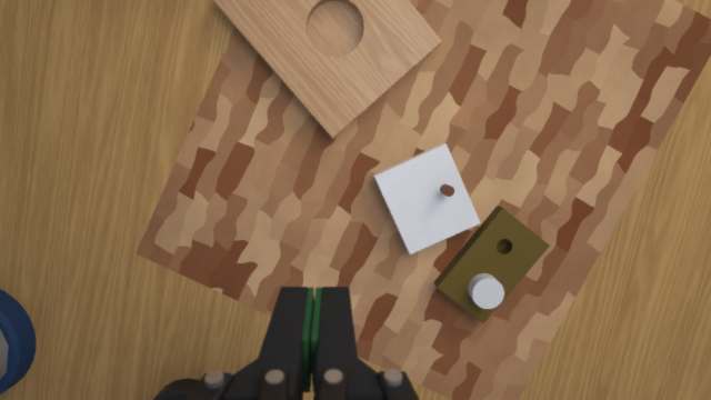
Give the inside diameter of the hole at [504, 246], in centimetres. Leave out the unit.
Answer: 1.1
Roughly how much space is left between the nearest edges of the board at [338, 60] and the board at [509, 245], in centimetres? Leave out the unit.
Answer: 11.6
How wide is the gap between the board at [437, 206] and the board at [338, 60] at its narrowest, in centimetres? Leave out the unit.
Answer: 3.9
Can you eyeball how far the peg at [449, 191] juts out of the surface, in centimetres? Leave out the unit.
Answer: 1.4
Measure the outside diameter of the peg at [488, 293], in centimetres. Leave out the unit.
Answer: 2.2
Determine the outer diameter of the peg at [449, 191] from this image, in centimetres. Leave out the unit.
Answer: 0.7
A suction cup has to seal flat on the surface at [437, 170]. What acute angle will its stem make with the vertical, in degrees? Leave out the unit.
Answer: 0
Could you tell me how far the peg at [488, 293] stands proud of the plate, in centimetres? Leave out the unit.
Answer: 1.2
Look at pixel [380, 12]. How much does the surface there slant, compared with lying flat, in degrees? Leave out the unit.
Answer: 0
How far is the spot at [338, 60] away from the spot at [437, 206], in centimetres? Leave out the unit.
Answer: 12.2
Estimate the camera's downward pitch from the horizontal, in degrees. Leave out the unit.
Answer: 83
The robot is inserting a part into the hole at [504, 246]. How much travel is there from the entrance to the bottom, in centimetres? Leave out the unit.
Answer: 1.1
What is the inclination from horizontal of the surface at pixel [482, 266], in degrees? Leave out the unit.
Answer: 0
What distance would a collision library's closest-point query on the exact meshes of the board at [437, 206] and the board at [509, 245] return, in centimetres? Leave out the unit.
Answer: 0.5
